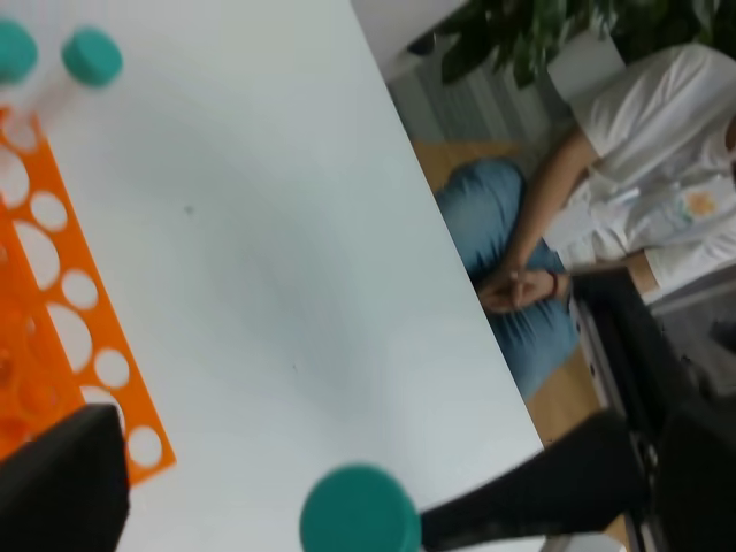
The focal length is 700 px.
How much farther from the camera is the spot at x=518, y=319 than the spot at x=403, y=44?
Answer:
0.22 m
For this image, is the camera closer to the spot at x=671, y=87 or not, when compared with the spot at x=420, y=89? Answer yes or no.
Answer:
yes
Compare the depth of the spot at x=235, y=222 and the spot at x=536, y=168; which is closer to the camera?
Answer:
the spot at x=235, y=222
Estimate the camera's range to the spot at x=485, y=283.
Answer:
1.26 m
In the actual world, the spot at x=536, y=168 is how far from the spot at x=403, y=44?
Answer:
0.44 m
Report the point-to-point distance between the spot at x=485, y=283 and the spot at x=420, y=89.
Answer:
1.14 m
